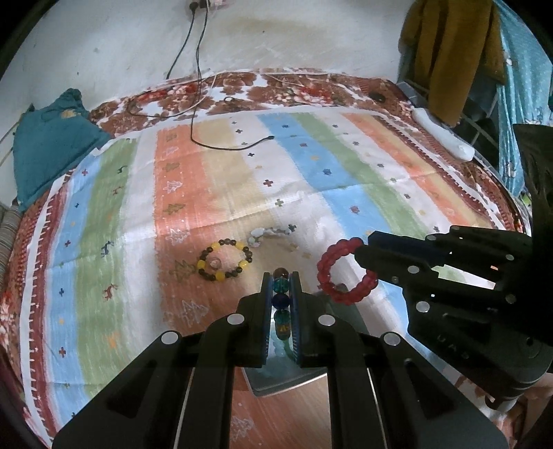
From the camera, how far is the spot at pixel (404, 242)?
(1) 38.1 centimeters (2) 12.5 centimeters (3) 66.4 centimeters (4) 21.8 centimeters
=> (2) 12.5 centimeters
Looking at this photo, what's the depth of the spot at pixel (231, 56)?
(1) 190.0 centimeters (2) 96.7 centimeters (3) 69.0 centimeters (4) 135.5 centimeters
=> (3) 69.0 centimeters
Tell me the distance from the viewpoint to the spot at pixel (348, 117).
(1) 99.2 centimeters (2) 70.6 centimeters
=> (2) 70.6 centimeters
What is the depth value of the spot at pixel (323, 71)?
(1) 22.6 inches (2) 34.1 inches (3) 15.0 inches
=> (2) 34.1 inches
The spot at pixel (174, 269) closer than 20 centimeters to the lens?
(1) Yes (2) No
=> (2) No
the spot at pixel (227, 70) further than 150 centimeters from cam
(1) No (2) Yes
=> (1) No
